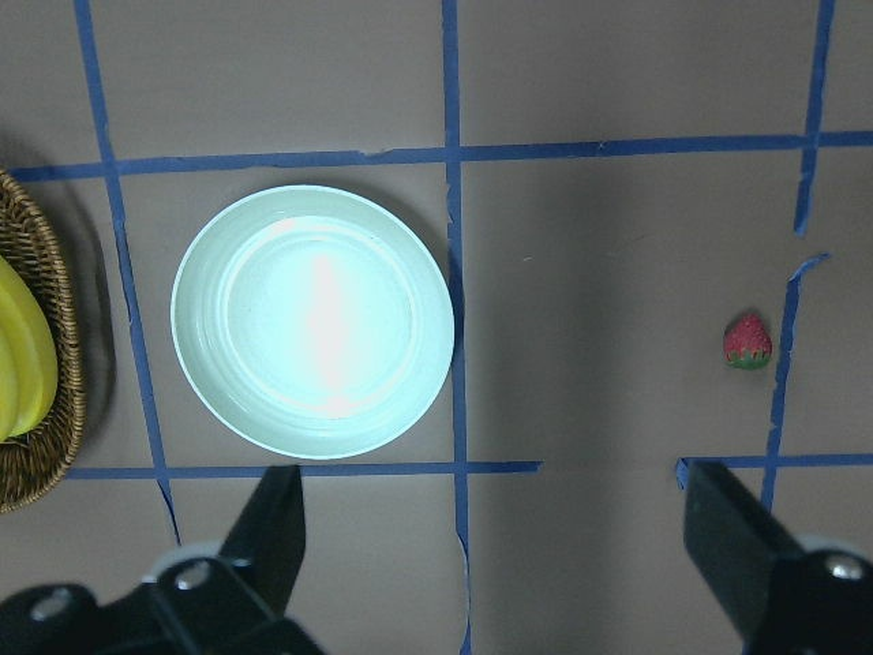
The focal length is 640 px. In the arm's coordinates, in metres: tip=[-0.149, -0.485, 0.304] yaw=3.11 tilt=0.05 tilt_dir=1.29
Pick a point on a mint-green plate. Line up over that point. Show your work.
Mint-green plate: pixel (314, 324)
Spot straight below the gripper: (478, 271)
Gap right in the picture ≈ -0.120 m
Gap up in the picture ≈ -0.037 m
Picture right, in the arm's axes = (cos(yaw), sin(yaw)) = (cos(3.11), sin(3.11)) = (-1.000, 0.032)
Picture up, in the arm's axes = (-sin(yaw), cos(yaw)) = (-0.032, -1.000)
Move = gap right × picture right + gap up × picture up = -0.120 × (-1.000, 0.032) + (-0.037) × (-0.032, -1.000) = (0.121, 0.033) m
Goal = tip + move = (-0.149, -0.485) + (0.121, 0.033) = (-0.028, -0.452) m
Length of the move = √(0.121² + 0.033²) = 0.125 m
Already lined up (within 0.02 m)? 0.125 ≥ 0.02, so no
